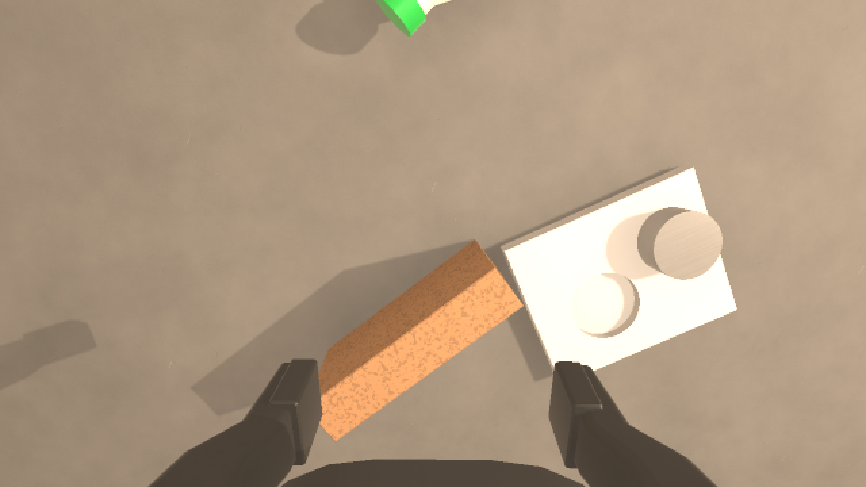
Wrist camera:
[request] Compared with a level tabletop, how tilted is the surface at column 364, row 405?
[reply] About 0°
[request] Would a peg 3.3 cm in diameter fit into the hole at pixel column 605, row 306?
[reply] Yes
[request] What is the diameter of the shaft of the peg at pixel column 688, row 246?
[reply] About 4.6 cm
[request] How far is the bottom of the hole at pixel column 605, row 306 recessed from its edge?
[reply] About 0.8 cm
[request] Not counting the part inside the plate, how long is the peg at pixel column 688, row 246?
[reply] About 2.2 cm
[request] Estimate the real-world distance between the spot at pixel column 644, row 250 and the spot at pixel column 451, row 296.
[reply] About 14.6 cm
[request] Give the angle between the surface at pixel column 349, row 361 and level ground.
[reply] About 90°
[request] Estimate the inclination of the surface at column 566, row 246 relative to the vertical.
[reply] About 90°
